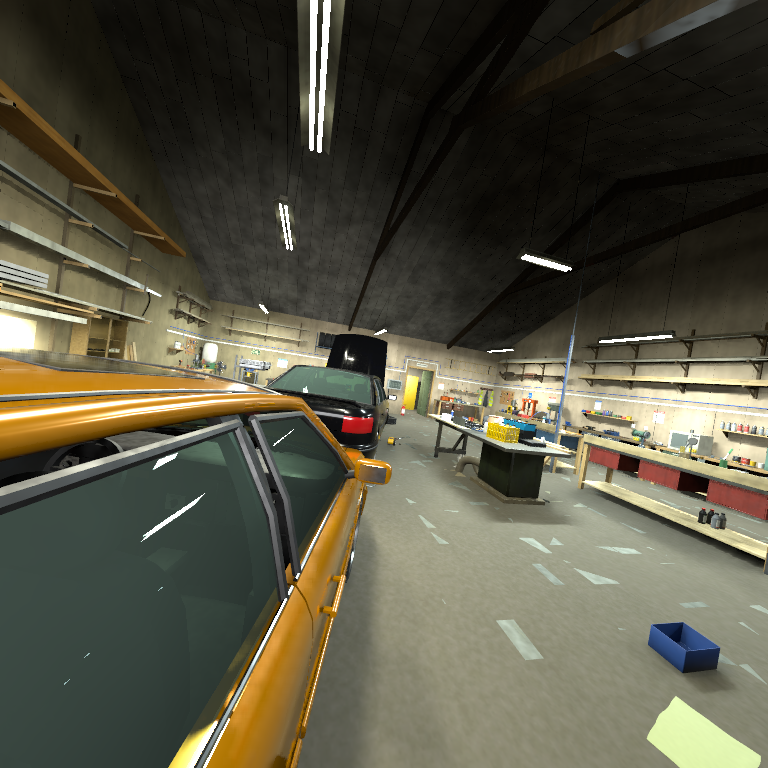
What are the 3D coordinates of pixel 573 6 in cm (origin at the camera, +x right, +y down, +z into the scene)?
(181.7, -362.0, 293.6)

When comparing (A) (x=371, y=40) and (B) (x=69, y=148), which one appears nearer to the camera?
(B) (x=69, y=148)

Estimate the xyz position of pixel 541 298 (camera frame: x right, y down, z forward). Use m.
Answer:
(5.357, -2.908, 10.416)

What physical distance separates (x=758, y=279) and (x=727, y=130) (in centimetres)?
392.6

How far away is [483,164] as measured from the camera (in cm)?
640.7

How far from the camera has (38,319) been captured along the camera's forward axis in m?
4.411

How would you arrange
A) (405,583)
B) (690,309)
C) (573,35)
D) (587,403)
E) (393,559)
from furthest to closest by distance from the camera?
(587,403) → (690,309) → (573,35) → (393,559) → (405,583)

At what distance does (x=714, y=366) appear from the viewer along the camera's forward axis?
6.742 meters

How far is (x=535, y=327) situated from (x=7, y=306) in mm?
13464

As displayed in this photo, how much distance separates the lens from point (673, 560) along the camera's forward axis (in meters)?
3.332

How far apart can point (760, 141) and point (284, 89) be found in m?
7.223

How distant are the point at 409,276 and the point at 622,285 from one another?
20.658 feet

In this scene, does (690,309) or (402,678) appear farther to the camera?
(690,309)

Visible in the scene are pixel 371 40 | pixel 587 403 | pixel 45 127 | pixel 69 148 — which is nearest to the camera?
pixel 45 127

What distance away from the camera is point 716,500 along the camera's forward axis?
3853 millimetres

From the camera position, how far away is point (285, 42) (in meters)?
4.754

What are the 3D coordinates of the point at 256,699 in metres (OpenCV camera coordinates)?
(-0.213, 0.526, 0.511)

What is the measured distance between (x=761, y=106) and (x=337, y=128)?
19.830 feet

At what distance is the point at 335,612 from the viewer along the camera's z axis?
867mm

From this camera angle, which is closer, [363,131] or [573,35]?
[573,35]

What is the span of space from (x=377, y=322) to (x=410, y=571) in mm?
10622

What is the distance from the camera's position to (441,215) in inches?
298.70

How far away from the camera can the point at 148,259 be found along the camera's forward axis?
274.34 inches
